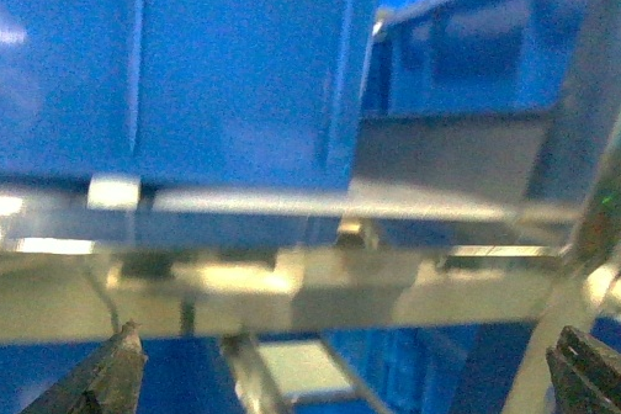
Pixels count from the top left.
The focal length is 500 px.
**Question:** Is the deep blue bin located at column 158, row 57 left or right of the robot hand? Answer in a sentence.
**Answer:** To center on the deep blue bin located at column 158, row 57, the arm must translate left.

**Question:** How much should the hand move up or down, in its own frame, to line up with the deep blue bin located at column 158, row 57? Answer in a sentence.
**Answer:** In the wrist camera image, the vertical offset of the deep blue bin located at column 158, row 57 from the gripper's pointing line is 2.9 cm up.

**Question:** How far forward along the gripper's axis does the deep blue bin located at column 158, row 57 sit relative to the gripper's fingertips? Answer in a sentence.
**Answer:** The forward distance from the fingertips along the gripper's pointing direction to the deep blue bin located at column 158, row 57 is 15.7 cm.

